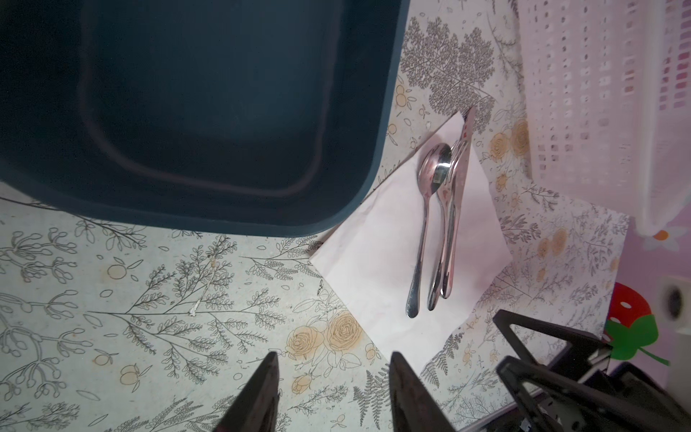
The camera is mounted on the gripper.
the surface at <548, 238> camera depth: 34.8 centimeters
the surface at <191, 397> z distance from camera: 17.9 centimeters
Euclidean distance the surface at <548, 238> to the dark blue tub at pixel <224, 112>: 43.3 centimeters
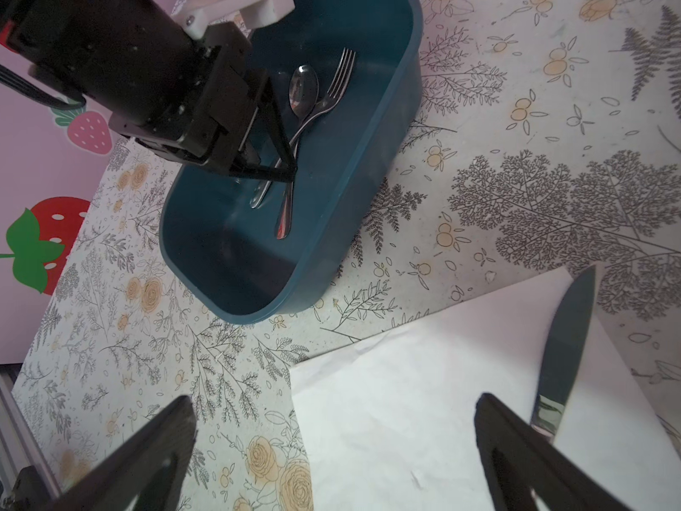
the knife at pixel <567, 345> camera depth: 16.1 centimeters
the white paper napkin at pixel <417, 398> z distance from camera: 18.8 centimeters
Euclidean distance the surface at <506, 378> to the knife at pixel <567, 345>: 3.6 centimeters
